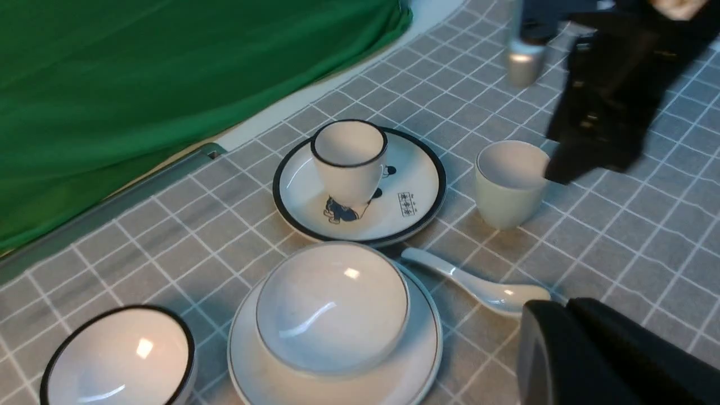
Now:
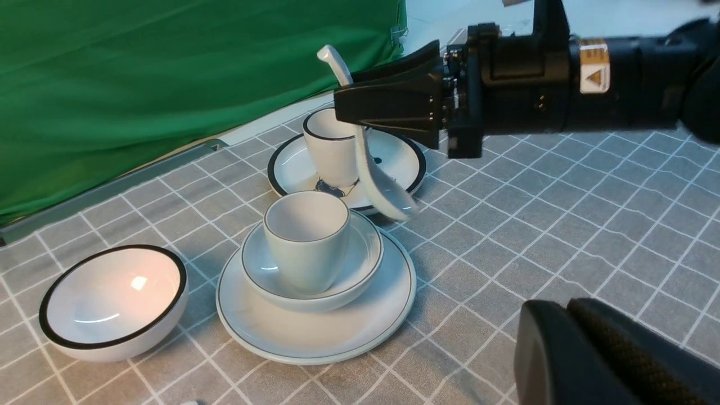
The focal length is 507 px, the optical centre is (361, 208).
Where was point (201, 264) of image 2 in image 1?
[208, 308]
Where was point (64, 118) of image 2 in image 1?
[44, 142]
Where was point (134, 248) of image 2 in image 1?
[137, 309]
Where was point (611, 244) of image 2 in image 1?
[649, 275]
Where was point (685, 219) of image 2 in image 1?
out of view
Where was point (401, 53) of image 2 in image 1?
[412, 19]
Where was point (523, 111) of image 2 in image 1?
moved
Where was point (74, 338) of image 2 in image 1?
out of view
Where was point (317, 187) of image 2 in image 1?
[328, 206]
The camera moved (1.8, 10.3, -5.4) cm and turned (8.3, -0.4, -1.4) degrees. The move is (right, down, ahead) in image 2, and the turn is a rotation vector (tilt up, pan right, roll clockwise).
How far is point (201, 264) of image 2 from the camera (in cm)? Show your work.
In image 1: (208, 308)
Lens distortion: small
With the camera's turn undone = (208, 308) rotated by (-8.3, 0.4, 1.4) degrees = (202, 383)
Shift in y = 383 - 264 = 119 px
Pixels from centre = 383 - 208 = 175 px
Depth = (focal length × move down - pixels from centre × move ahead) / shift = (507 × 10.3 - 175 × (-5.4)) / 119 = (5222.1 - (-945)) / 119 = 6167.1 / 119 = 51.8 cm
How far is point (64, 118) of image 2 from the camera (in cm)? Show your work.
In image 1: (44, 142)
Lens distortion: small
With the camera's turn undone = (44, 142) rotated by (-8.3, 0.4, 1.4) degrees = (53, 208)
Shift in y = 208 - 118 = 90 px
Pixels from centre = 208 - 208 = 0 px
Depth = (focal length × move down - pixels from centre × move ahead) / shift = (507 × 10.3 - 0 × (-5.4)) / 90 = (5222.1 - 0) / 90 = 5222.1 / 90 = 58.0 cm
